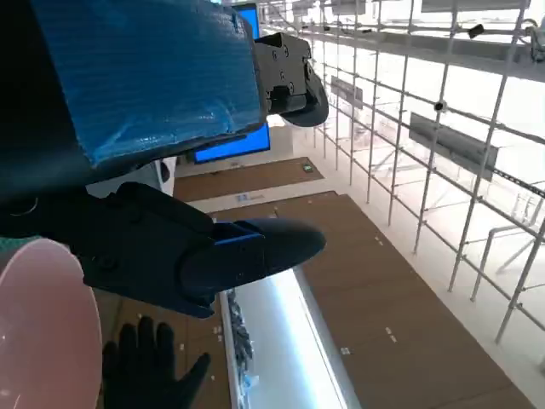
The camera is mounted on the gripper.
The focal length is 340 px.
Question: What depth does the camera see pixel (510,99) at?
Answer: 2397 mm

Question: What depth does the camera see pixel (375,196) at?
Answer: 4060 mm

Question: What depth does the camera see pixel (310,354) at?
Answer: 2524 mm

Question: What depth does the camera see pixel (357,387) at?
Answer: 2082 mm

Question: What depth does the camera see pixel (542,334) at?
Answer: 2322 mm

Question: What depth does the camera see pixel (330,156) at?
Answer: 5083 mm

